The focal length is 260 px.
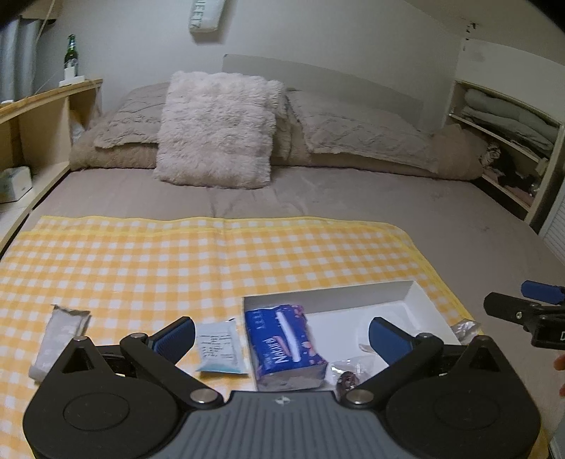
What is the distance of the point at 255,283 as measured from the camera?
0.46m

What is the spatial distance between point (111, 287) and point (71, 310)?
0.09 m

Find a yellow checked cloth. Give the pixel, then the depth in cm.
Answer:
[177,261], 46.7 cm

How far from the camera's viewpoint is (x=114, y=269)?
16.28 inches

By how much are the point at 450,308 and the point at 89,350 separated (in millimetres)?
585

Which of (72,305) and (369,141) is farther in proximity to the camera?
(369,141)

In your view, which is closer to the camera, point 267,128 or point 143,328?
point 143,328

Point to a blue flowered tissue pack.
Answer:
[286,343]

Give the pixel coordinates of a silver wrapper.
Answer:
(466, 327)

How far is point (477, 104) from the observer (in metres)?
1.04

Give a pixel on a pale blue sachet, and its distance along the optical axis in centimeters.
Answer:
(219,348), 33.7 centimeters

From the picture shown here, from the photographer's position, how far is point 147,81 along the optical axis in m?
0.85

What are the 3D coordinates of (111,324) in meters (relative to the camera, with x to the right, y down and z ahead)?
(-0.256, 0.099, 0.327)

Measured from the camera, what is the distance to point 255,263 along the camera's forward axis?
499 mm

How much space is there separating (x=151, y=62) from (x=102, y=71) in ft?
0.79

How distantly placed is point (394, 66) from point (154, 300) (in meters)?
1.52

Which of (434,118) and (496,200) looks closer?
(496,200)

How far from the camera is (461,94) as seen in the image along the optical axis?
1.15 metres

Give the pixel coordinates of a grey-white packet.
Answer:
[60, 339]

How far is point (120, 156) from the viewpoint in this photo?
27.56 inches

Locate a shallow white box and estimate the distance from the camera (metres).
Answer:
(406, 293), 0.456 metres

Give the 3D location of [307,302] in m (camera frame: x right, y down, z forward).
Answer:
(0.039, 0.068, 0.402)

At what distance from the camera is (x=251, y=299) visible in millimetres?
369
